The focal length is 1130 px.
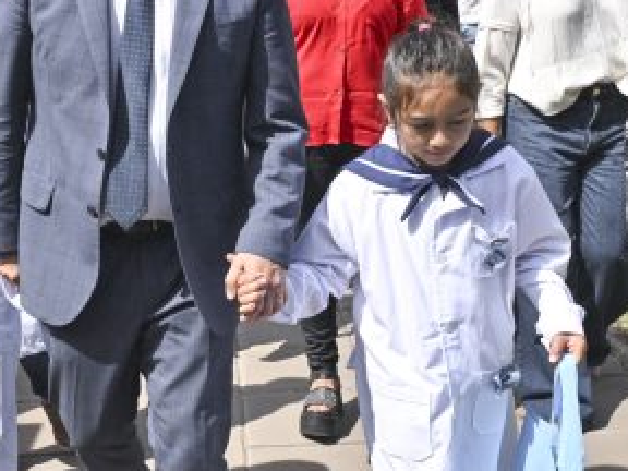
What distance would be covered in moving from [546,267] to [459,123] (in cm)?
44

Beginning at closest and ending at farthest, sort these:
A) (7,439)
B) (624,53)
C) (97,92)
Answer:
1. (97,92)
2. (7,439)
3. (624,53)

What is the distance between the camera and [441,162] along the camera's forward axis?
9.24ft

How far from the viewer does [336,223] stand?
286 cm

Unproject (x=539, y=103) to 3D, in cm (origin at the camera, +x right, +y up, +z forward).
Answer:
(77, 46, 404)

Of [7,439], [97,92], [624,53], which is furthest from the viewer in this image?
[624,53]

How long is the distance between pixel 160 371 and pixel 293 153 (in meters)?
0.63

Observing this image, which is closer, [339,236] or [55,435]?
[339,236]

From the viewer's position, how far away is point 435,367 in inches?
109

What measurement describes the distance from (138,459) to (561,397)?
1.14m

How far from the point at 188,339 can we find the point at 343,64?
1768 millimetres

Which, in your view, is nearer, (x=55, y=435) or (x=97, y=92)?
(x=97, y=92)

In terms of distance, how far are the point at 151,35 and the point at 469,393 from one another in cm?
116

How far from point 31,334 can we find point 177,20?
1580 millimetres

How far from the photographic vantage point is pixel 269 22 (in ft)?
8.82

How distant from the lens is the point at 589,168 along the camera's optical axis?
416 cm

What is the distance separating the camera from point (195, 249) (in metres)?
2.66

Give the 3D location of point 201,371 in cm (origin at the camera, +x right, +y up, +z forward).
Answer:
(-27, -33, 272)

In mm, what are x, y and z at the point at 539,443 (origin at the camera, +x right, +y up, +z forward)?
(500, -467, 2635)

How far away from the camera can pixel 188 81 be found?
260 centimetres

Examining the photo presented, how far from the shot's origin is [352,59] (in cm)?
420

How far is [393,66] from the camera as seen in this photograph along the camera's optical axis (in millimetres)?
2823
